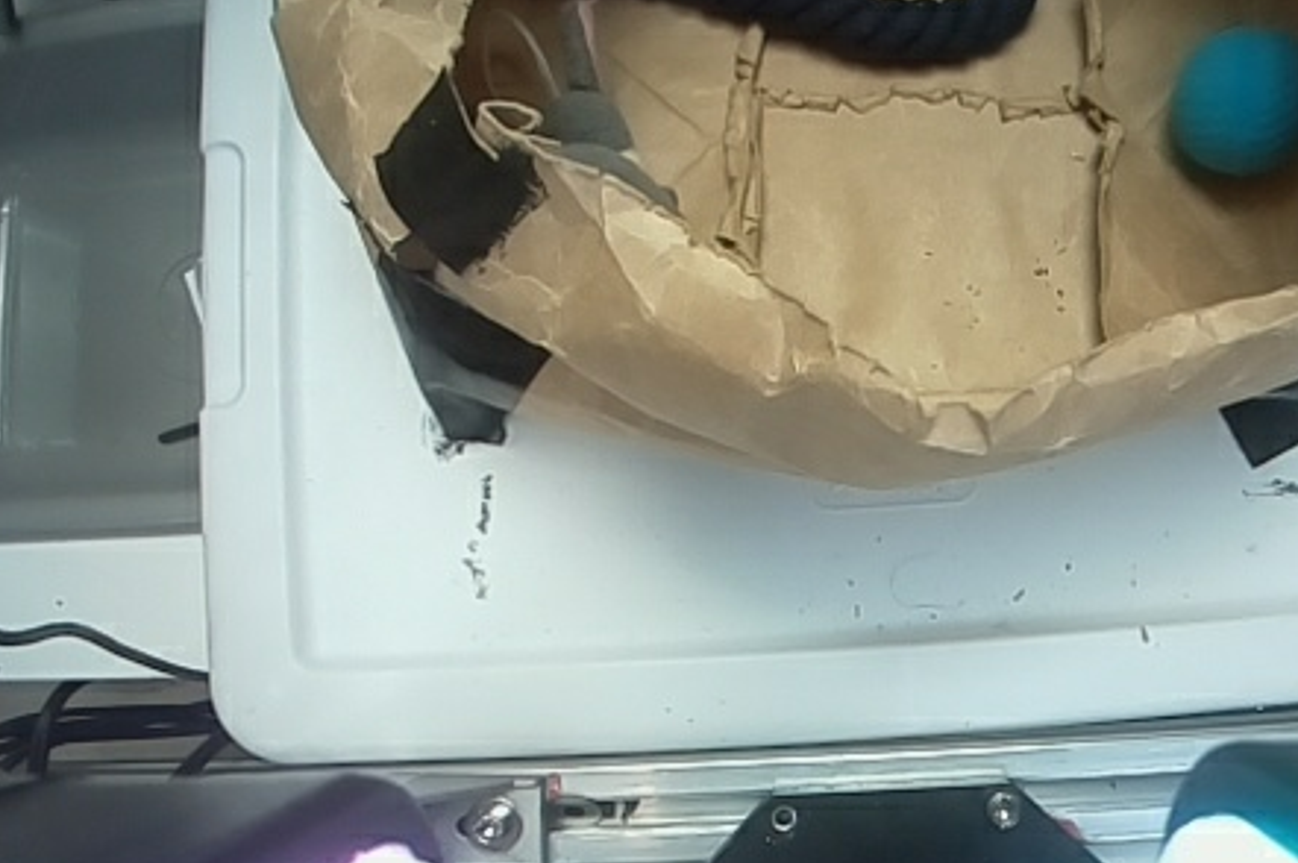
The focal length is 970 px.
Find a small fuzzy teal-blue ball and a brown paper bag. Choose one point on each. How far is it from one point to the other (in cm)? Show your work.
Small fuzzy teal-blue ball: at (1246, 98), depth ~ 24.9 cm
Brown paper bag: at (908, 277), depth ~ 28.7 cm
Offset in the image plane ~ 9.4 cm
Depth offset = 28.7 - 24.9 = 3.8 cm
Total distance = sqrt(offset in the image plane**2 + depth offset**2) = sqrt(9.4**2 + 3.8**2) = 10.1 cm
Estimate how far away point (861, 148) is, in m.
0.290
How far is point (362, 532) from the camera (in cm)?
28.7
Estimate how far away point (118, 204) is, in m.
0.304
